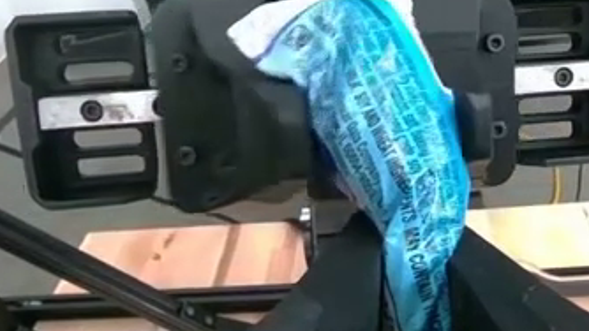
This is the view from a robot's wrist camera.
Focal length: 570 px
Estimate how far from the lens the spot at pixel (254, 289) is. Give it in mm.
602

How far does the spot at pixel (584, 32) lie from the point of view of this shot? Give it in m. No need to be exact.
0.18

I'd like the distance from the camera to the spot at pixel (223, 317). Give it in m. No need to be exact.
0.57

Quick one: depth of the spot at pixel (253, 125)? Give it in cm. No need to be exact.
12

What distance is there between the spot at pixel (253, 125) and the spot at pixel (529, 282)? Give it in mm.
65

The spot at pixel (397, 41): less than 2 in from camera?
No

